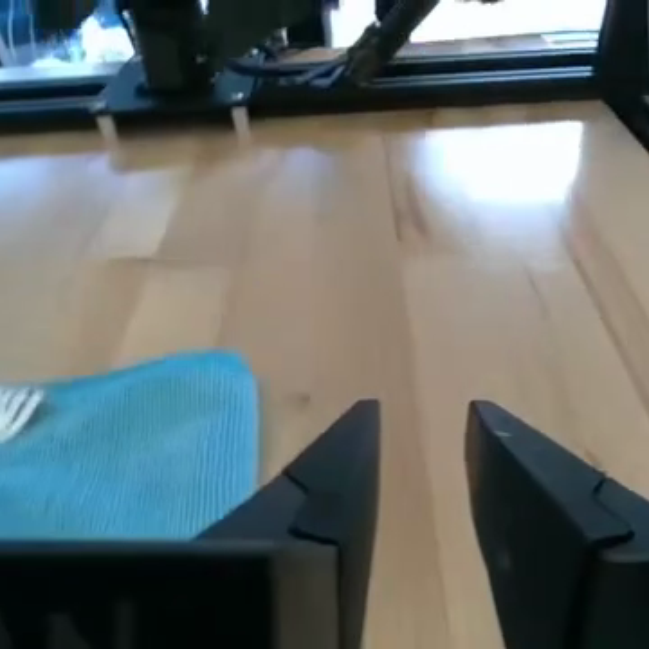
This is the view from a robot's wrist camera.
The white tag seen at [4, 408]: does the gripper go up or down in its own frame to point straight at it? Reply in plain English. In the gripper frame, the vertical direction toward the white tag seen at [4, 408] is down.
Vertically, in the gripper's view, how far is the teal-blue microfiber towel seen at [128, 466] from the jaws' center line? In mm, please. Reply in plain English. The vertical component of the teal-blue microfiber towel's offset from the gripper axis, in the wrist image, is 73 millimeters down.
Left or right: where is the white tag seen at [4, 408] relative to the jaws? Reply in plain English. Aligning the TCP with the white tag seen at [4, 408] requires a shift to the left.
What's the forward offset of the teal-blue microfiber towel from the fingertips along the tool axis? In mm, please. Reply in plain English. Only counting the approach direction, the teal-blue microfiber towel is forward of the fingertip plane by 100 millimeters.
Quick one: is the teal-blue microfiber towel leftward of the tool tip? yep
